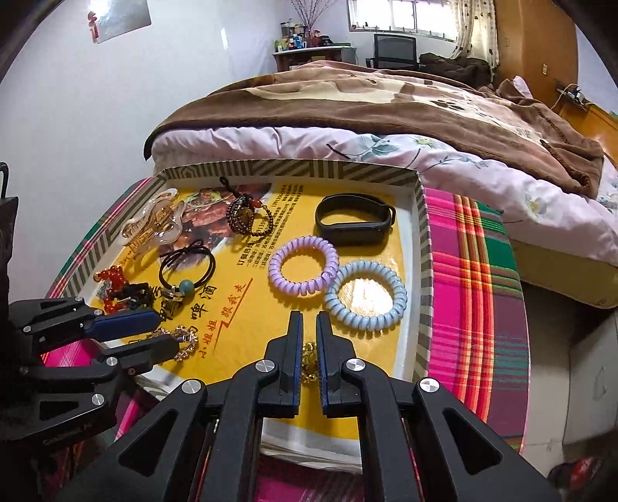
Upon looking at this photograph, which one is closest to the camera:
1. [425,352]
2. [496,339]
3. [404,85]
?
[425,352]

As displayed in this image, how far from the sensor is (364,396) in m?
0.064

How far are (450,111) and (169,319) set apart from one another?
3.062 feet

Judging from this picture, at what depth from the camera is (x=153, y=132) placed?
639 mm

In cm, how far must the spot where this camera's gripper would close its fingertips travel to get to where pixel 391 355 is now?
5.5

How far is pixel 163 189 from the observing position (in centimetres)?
28.4

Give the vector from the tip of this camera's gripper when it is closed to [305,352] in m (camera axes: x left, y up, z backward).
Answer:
(0.002, -0.018, -0.002)

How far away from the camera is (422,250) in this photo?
14.9 cm

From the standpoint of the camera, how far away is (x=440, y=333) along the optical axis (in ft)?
0.439

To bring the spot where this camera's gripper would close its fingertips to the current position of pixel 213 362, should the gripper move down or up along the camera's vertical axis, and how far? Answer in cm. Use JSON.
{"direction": "down", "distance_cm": 3.2}

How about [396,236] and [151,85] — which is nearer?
[396,236]

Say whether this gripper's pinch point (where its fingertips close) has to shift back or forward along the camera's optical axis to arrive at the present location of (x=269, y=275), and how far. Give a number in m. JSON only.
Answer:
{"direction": "forward", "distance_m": 0.039}

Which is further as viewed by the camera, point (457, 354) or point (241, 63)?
point (241, 63)

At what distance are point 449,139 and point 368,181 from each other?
0.398 meters

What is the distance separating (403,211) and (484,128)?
25.51 inches

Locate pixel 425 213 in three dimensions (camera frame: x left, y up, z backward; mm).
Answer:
(-86, 33, -156)

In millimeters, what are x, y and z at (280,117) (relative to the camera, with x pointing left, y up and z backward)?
(71, 368, -540)

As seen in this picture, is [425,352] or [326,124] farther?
[326,124]

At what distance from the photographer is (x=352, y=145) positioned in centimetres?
43.5

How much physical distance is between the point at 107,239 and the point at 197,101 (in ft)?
2.427

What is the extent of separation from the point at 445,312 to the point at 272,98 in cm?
83.3

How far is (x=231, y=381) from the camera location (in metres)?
0.069

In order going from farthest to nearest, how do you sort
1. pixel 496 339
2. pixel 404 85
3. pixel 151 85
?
pixel 151 85
pixel 404 85
pixel 496 339

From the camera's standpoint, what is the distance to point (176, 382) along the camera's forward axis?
129 millimetres

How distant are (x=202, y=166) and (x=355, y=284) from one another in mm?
234

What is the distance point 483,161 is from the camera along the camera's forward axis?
34.4 centimetres

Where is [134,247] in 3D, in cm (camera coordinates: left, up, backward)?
(16.9, 1.1, -18.9)
